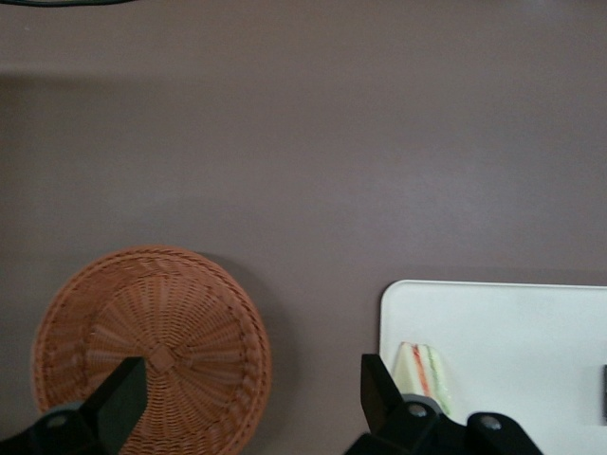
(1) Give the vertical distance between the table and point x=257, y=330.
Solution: 5.1 cm
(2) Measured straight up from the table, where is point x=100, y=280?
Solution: 3.6 cm
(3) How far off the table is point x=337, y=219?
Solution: 0.0 cm
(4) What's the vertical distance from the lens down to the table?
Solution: 49.7 cm
